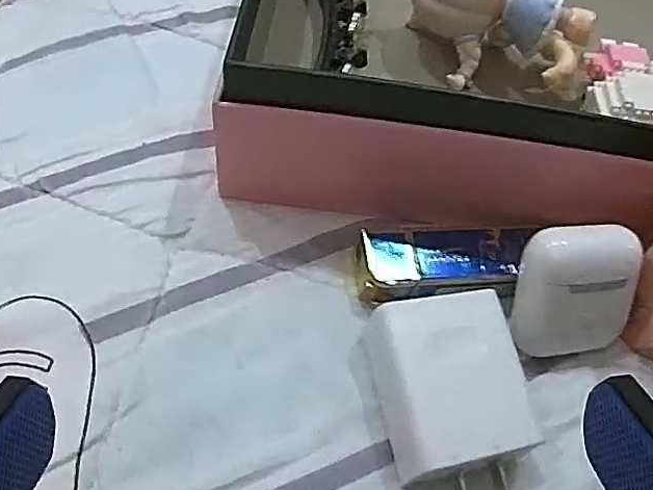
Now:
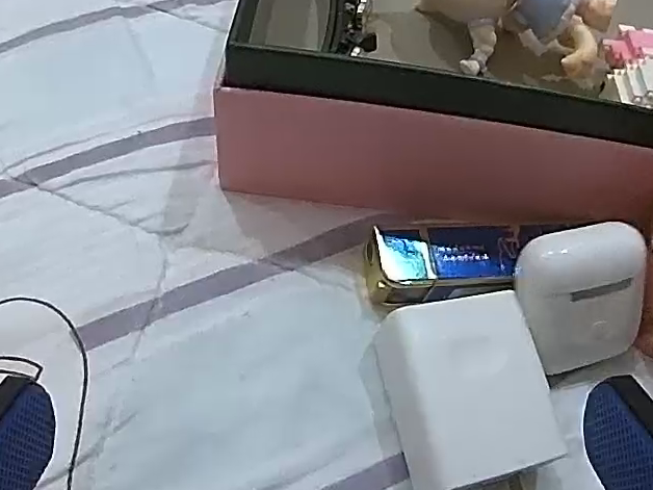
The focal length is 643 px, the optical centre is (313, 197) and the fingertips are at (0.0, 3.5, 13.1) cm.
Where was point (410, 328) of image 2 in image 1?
[394, 321]
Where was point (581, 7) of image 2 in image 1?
[561, 23]
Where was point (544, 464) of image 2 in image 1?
[522, 451]
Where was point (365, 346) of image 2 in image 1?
[354, 340]
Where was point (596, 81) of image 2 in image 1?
[577, 93]
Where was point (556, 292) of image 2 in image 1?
[557, 283]
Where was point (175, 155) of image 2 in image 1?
[177, 165]
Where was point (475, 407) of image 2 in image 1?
[456, 395]
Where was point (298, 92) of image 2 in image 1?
[293, 106]
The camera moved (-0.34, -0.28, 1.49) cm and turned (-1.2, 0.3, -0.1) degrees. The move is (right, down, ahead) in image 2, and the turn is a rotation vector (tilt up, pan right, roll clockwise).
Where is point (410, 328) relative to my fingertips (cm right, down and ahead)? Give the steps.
In image 1: (394, 321)
Lens distortion: small
With the camera's turn undone = (394, 321) rotated by (1.2, -0.3, 0.1) degrees = (390, 307)
Disparity in y = 307 - 328 = -21 px
Pixels from centre = 307 - 197 = 110 px
Depth = (focal length * move down - pixels from centre * move ahead) / disparity = (643 * (-0.28) - 110 * 1.49) / (-21) = (-180.04 - 163.9) / (-21) = -343.94 / (-21) = 16.4 cm
Right of the camera = (x - centre x) * depth / focal length = (410 - 313) * 16.4 / 643 = 2.5 cm
Down from the camera = (y - centre y) * depth / focal length = (328 - 197) * 16.4 / 643 = 3.3 cm
Offset = (right, down, depth) - fingertips = (2.5, 3.3, 16.4) - (0.0, 3.5, 13.1) = (2.5, -0.2, 3.3) cm
Between the fingers? no
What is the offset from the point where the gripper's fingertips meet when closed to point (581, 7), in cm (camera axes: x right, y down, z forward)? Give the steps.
In image 1: (561, 23)
Lens distortion: too large to triangulate
Depth: about 22.3 cm
Right of the camera: about 10.3 cm
Down from the camera: about -7.2 cm
Offset = (right, down, depth) - fingertips = (10.3, -7.2, 22.3) - (0.0, 3.5, 13.1) = (10.3, -10.7, 9.2) cm
Between the fingers? no
